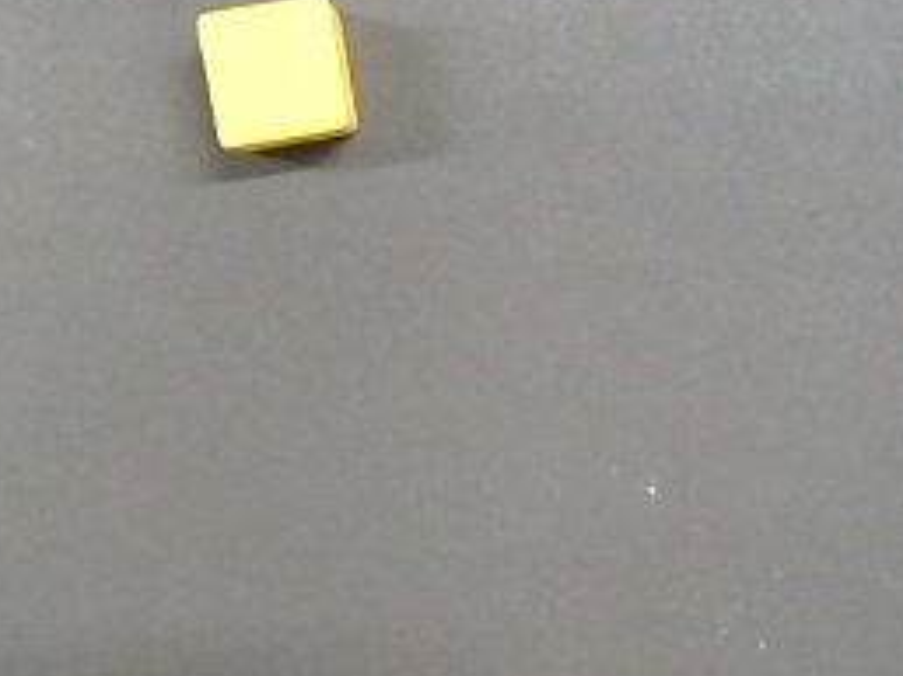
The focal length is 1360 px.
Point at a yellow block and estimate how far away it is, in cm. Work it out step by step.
Location: (274, 75)
Edge pixels: (265, 0), (290, 149)
Size in pixels = sqrt((290 - 265)^2 + (149 - 0)^2) = 151 px
True size: about 5.5 cm
Depth = focal length * true size / size in pixels = 1360 * 5.5 / 151 = 49.5 cm
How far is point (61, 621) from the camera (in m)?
0.61
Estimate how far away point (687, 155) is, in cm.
55.4
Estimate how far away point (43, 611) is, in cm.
60.8
